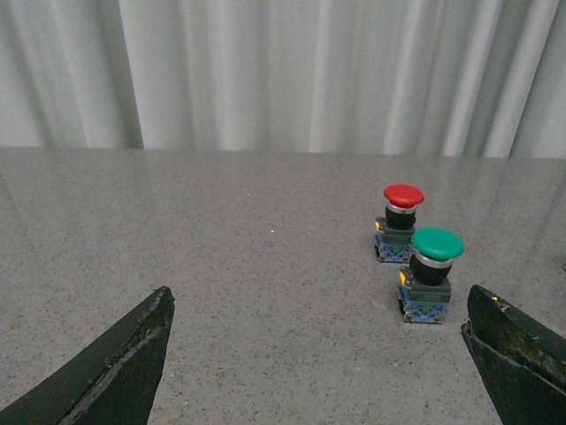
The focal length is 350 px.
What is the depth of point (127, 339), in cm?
7.5
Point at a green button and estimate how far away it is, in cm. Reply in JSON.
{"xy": [437, 243], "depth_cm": 25.7}
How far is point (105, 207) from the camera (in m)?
0.456
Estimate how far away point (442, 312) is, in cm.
28.3
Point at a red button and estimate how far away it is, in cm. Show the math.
Position in the image: (401, 195)
Edges: (386, 196), (424, 196)
Apparent size = 424 − 386 = 38 px
Real size ≈ 3.5 cm
Distance from the camera = focal length × real size / apparent size = 350 × 3.5 / 38 = 32.2 cm
